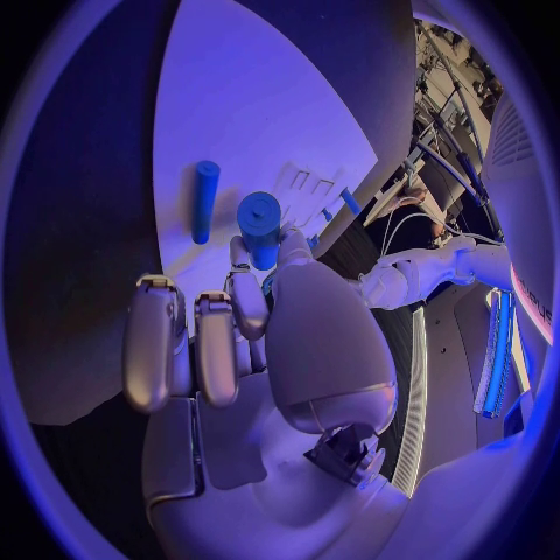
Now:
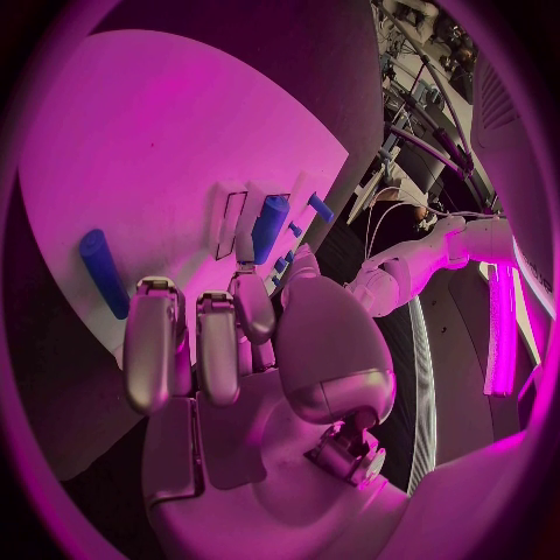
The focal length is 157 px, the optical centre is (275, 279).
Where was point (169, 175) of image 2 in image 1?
[266, 144]
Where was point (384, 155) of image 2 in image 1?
[408, 166]
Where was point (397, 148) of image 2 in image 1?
[421, 162]
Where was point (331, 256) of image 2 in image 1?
[344, 253]
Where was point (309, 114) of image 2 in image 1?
[356, 125]
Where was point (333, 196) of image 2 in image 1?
[358, 194]
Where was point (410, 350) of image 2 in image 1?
[408, 363]
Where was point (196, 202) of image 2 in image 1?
[274, 170]
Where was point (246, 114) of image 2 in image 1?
[320, 118]
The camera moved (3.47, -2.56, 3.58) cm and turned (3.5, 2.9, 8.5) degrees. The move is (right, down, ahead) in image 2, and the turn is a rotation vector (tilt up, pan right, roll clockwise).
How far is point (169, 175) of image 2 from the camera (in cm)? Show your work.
Same point in image 1: (266, 144)
Lens distortion: too large to triangulate
Depth by eye ~ 6.7 cm
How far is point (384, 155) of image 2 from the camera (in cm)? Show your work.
Same point in image 1: (408, 166)
Lens distortion: too large to triangulate
Depth by eye ~ 87.9 cm
